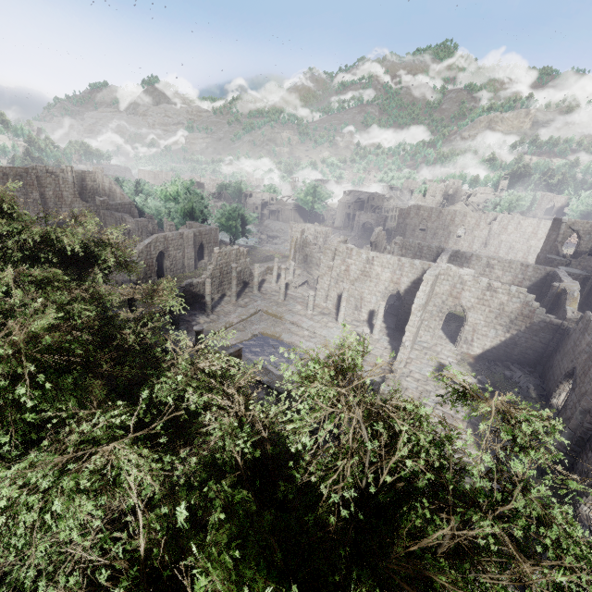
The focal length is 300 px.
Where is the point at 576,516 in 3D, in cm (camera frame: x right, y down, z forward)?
(1200, 943, 1265)

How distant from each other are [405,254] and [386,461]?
3361 cm

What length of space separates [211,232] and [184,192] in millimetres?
21406

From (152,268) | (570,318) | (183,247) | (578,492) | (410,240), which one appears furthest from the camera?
(183,247)

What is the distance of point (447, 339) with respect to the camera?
27656 millimetres

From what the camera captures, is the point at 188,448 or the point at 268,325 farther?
the point at 268,325

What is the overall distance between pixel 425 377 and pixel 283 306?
1474 cm

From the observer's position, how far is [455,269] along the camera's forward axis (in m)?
24.2

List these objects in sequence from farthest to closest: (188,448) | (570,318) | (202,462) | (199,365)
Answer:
(570,318)
(199,365)
(188,448)
(202,462)

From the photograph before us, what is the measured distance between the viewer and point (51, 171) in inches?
1949

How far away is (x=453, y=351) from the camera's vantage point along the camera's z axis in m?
25.6

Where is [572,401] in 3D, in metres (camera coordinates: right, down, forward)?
(15.44, 5.92, 16.55)

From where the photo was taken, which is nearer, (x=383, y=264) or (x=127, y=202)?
(x=383, y=264)

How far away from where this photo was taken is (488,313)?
23.9m

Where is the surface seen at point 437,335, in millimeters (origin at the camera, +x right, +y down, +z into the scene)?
(12824, 3551, 26734)

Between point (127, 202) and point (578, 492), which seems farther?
point (127, 202)

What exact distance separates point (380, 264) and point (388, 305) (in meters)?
6.18

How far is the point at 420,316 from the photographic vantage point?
23.2m

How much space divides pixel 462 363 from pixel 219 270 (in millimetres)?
24066

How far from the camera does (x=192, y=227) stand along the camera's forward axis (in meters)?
46.6

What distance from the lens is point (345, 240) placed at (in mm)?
31781

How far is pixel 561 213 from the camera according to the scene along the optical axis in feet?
253

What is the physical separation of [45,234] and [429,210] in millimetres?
71851
